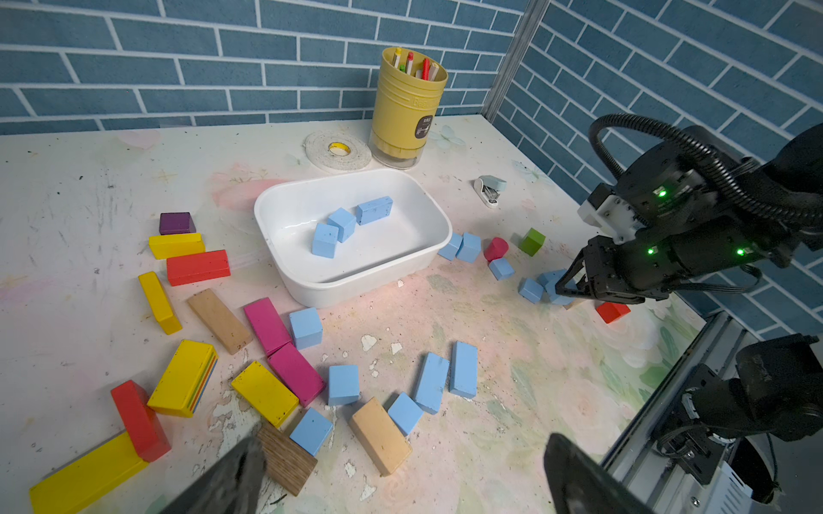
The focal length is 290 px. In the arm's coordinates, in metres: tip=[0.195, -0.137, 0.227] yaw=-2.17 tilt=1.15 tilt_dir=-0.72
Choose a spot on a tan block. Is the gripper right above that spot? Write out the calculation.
Tan block: pixel (378, 434)
Going straight down, the gripper lands at: (337, 488)
Offset right in the picture ≈ 0.030 m
Offset up in the picture ≈ 0.038 m
Picture right, in the arm's axes = (cos(yaw), sin(yaw)) = (cos(-2.17), sin(-2.17)) = (-0.564, -0.826)
Picture up, in the arm's axes = (-sin(yaw), cos(yaw)) = (0.826, -0.564)
Move = offset right · picture right + offset up · picture up = 0.030 · (-0.564, -0.826) + 0.038 · (0.826, -0.564) = (0.014, -0.046) m
Target = tip + move = (0.195, -0.137) + (0.014, -0.046) = (0.209, -0.183) m
Length of the move = √(0.014² + (-0.046)²) = 0.048 m
Lined up (within 0.02 m)? 0.048 ≥ 0.02, so no
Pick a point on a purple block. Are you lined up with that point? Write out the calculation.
Purple block: pixel (175, 222)
Going straight down, the gripper lands at: (337, 488)
Offset right in the picture ≈ -0.224 m
Offset up in the picture ≈ 0.238 m
Picture right, in the arm's axes = (cos(yaw), sin(yaw)) = (cos(-2.17), sin(-2.17)) = (-0.564, -0.826)
Picture up, in the arm's axes = (-sin(yaw), cos(yaw)) = (0.826, -0.564)
Move = offset right · picture right + offset up · picture up = -0.224 · (-0.564, -0.826) + 0.238 · (0.826, -0.564) = (0.323, 0.051) m
Target = tip + move = (0.195, -0.137) + (0.323, 0.051) = (0.518, -0.086) m
Length of the move = √(0.323² + 0.051²) = 0.327 m
Lined up (within 0.02 m)? 0.327 ≥ 0.02, so no
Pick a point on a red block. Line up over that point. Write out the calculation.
Red block: pixel (141, 422)
Going straight down, the gripper lands at: (337, 488)
Offset right in the picture ≈ -0.163 m
Offset up in the picture ≈ 0.036 m
Picture right, in the arm's axes = (cos(yaw), sin(yaw)) = (cos(-2.17), sin(-2.17)) = (-0.564, -0.826)
Picture up, in the arm's axes = (-sin(yaw), cos(yaw)) = (0.826, -0.564)
Move = offset right · picture right + offset up · picture up = -0.163 · (-0.564, -0.826) + 0.036 · (0.826, -0.564) = (0.122, 0.114) m
Target = tip + move = (0.195, -0.137) + (0.122, 0.114) = (0.317, -0.023) m
Length of the move = √(0.122² + 0.114²) = 0.167 m
Lined up before moving (within 0.02 m)? 0.167 ≥ 0.02, so no
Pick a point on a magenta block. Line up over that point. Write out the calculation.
Magenta block: pixel (261, 313)
Going straight down, the gripper lands at: (337, 488)
Offset right in the picture ≈ -0.105 m
Offset up in the picture ≈ 0.148 m
Picture right, in the arm's axes = (cos(yaw), sin(yaw)) = (cos(-2.17), sin(-2.17)) = (-0.564, -0.826)
Picture up, in the arm's axes = (-sin(yaw), cos(yaw)) = (0.826, -0.564)
Move = offset right · picture right + offset up · picture up = -0.105 · (-0.564, -0.826) + 0.148 · (0.826, -0.564) = (0.181, 0.003) m
Target = tip + move = (0.195, -0.137) + (0.181, 0.003) = (0.376, -0.134) m
Length of the move = √(0.181² + 0.003²) = 0.181 m
Lined up before moving (within 0.02 m)? 0.181 ≥ 0.02, so no
